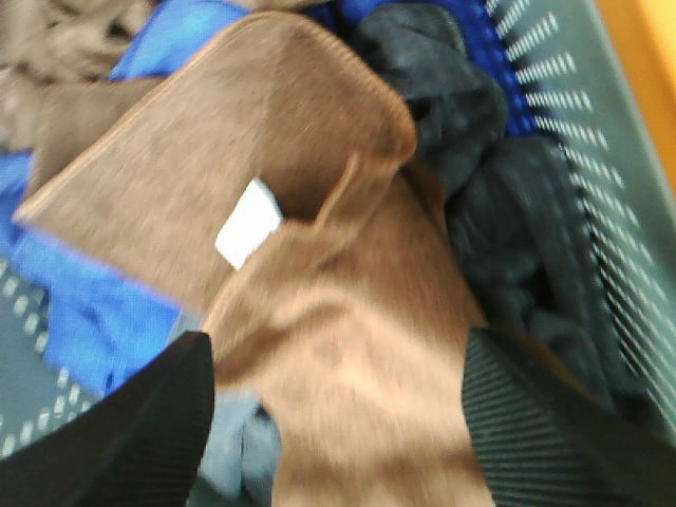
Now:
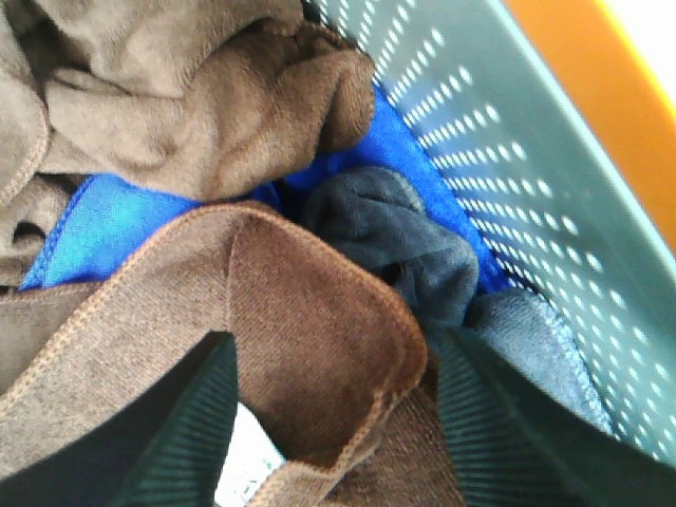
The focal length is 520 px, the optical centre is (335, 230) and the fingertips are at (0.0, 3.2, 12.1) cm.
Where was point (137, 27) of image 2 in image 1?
out of view
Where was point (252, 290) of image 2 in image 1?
[286, 94]
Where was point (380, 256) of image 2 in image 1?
[413, 88]
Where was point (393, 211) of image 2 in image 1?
[431, 45]
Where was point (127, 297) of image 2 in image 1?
[185, 92]
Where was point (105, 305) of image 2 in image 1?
[166, 97]
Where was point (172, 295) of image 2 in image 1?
[222, 93]
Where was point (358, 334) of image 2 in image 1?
[366, 141]
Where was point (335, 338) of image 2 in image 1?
[346, 144]
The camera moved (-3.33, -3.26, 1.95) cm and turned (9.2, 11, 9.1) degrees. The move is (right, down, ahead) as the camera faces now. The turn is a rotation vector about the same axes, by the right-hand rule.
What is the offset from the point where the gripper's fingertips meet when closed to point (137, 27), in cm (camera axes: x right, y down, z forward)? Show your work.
Same point in image 1: out of view, so can't triangulate
Depth by eye ≈ 17.4 cm
Right of the camera = (x - centre x) · depth / focal length = (137 - 335) · 17.4 / 520 = -6.6 cm
Down from the camera = (y - centre y) · depth / focal length = (27 - 230) · 17.4 / 520 = -6.8 cm
From the fingertips = (right, down, depth) - fingertips = (-6.6, -6.8, 17.4) - (0.0, 3.2, 12.1) = (-6.6, -10.0, 5.3) cm
Would closing now pinch that exact spot? no
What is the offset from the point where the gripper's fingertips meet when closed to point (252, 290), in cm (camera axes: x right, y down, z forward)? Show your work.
Same point in image 1: (286, 94)
Lens distortion: small
With the camera's turn undone = (286, 94) rotated by (-9.2, -11, -9.1) degrees = (170, 194)
Parallax in y = 194 - 290 = -96 px
Pixels from centre = 194 - 230 = -36 px
Depth = (focal length · move down - pixels from centre · move ahead) / parallax = (520 · (-3.26) - (-36) · 1.95) / (-96) = (-1695.2 - (-70.2)) / (-96) = -1625 / (-96) = 16.9 cm
Right of the camera = (x - centre x) · depth / focal length = (252 - 335) · 16.9 / 520 = -2.7 cm
Down from the camera = (y - centre y) · depth / focal length = (290 - 230) · 16.9 / 520 = 1.9 cm
From the fingertips = (right, down, depth) - fingertips = (-2.7, 1.9, 16.9) - (0.0, 3.2, 12.1) = (-2.7, -1.3, 4.8) cm
Would closing now pinch that exact spot? no
